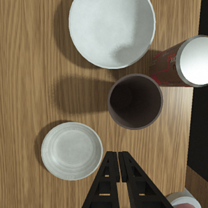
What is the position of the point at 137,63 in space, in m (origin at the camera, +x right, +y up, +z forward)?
(0.072, 0.086, 0.319)

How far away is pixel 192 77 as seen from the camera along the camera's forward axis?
8.57 inches

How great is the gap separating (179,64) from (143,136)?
0.180m

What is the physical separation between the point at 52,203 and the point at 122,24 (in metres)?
0.417

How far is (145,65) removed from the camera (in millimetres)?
320

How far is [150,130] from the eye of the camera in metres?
0.338

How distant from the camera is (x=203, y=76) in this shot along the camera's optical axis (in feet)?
0.718

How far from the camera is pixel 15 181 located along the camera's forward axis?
0.326 metres

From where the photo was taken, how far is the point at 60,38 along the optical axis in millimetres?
300

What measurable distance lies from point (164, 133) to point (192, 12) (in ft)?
0.859

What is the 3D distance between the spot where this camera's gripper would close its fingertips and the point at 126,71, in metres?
0.250

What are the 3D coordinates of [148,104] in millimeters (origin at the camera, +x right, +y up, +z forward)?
(74, 0, 250)

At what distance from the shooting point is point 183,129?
0.345 meters

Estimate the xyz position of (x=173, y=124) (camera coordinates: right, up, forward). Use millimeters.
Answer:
(156, -46, 341)

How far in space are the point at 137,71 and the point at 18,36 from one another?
250 mm

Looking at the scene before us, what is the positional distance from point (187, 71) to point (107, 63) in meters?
0.138

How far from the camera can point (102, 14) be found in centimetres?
29.8

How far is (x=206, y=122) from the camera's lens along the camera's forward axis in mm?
754

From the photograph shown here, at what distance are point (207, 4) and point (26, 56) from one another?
2.971 ft
